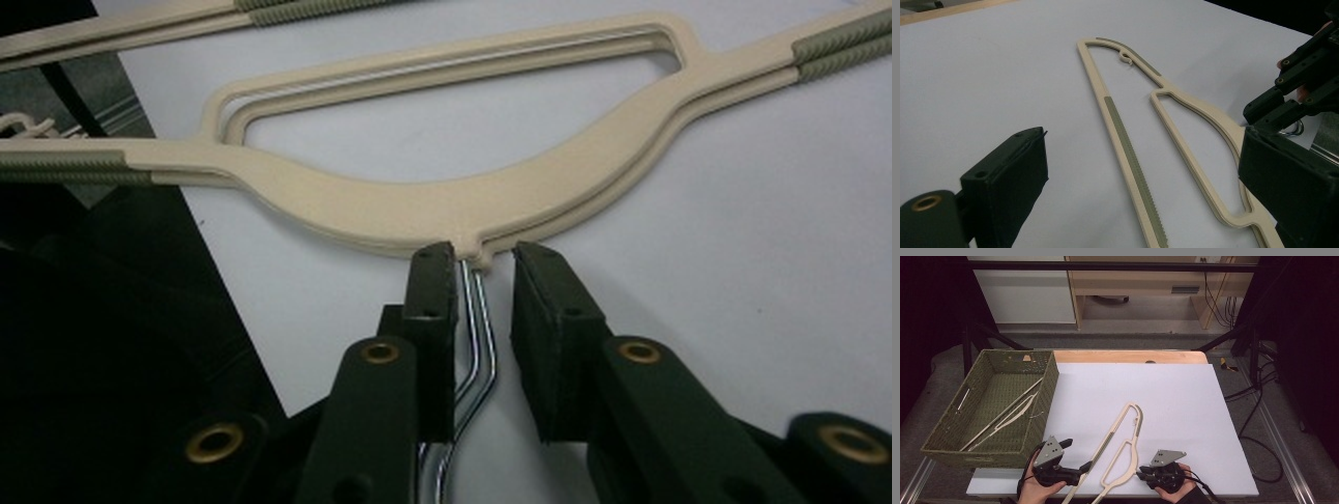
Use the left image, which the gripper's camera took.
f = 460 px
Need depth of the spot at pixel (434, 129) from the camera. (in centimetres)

14.2 cm, roughly.

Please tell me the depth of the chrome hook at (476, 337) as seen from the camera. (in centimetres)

9.8 cm or so.

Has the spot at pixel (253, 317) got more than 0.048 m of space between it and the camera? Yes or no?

Yes.

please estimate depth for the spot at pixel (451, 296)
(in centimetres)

I'd estimate 8.2 cm.

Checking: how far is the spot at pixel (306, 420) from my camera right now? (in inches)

Close to 2.7 in.

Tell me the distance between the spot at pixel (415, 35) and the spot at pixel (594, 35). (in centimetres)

Straight line: 6.2 cm.

